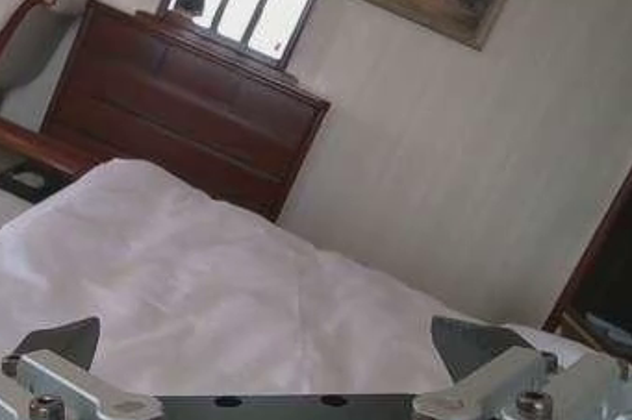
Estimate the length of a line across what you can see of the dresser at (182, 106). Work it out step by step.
Physical span ≈ 115.7 cm
Endpoints: (66, 62), (305, 153)
Apparent span = sqrt((305 - 66)^2 + (153 - 62)^2) = 256 px
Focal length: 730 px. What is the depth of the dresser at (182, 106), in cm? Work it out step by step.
Depth = focal length * physical span / apparent span = 730 * 115.7 / 256 = 329.9 cm
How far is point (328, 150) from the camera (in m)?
3.749
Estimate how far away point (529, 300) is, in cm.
382.1
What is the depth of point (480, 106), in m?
3.673
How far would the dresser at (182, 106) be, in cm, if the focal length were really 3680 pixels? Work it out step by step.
Depth = focal length * physical span / apparent span = 3680 * 115.7 / 256 = 1663.2 cm
